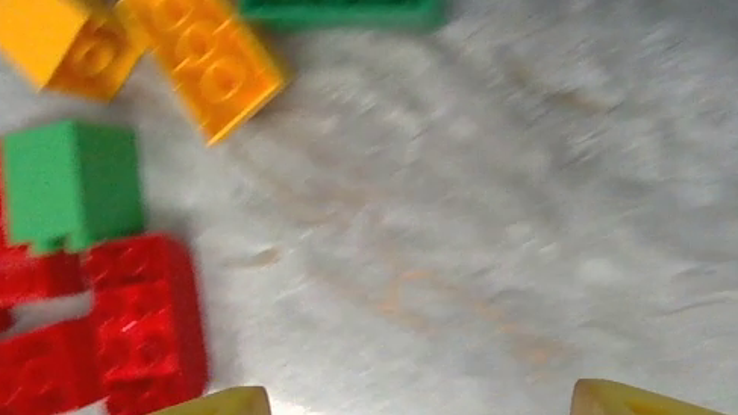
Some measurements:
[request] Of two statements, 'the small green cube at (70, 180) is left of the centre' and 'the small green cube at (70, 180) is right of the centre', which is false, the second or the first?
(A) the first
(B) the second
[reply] B
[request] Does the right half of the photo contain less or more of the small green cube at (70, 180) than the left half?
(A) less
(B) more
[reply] A
